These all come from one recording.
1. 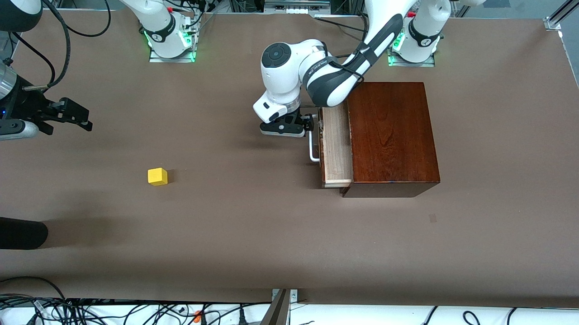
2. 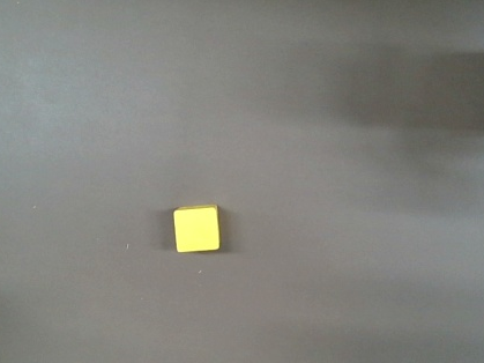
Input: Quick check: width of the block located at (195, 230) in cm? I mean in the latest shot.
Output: approximately 5.5 centimeters
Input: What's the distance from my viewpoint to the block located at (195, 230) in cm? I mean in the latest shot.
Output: approximately 51.9 centimeters
